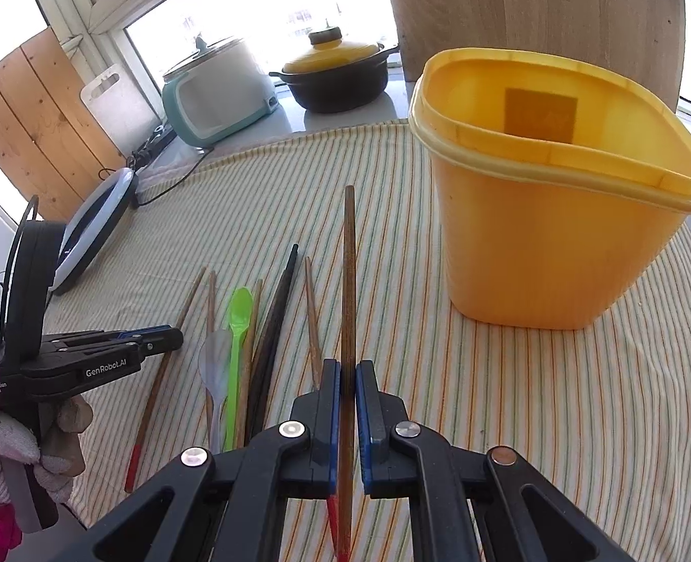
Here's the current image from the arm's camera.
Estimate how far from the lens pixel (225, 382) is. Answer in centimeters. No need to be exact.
About 21 cm
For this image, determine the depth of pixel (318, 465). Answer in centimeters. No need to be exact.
About 7 cm
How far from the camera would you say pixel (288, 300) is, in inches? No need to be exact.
About 10 in
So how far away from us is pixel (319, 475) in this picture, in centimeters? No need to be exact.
About 7 cm
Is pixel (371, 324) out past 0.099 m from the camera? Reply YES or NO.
YES
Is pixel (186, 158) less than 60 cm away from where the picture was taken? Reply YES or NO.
YES
